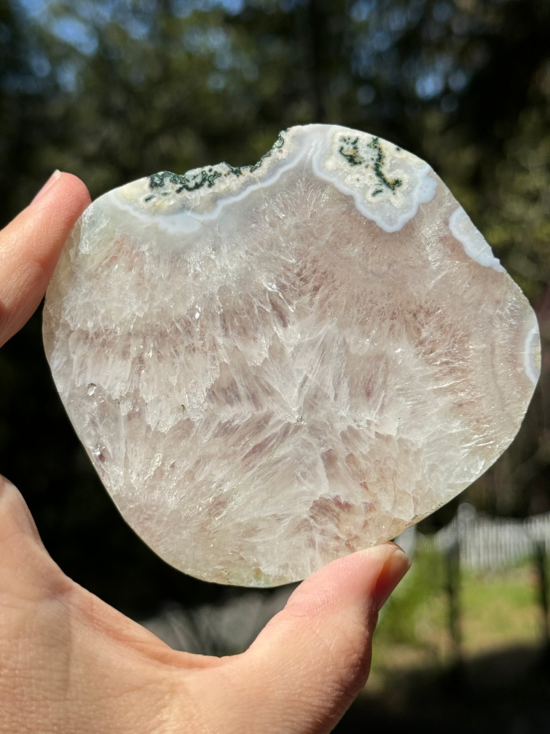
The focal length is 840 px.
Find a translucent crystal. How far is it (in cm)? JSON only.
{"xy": [286, 352], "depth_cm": 16.4}
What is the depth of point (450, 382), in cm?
16.4
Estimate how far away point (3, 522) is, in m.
0.14
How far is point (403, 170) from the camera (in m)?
0.17
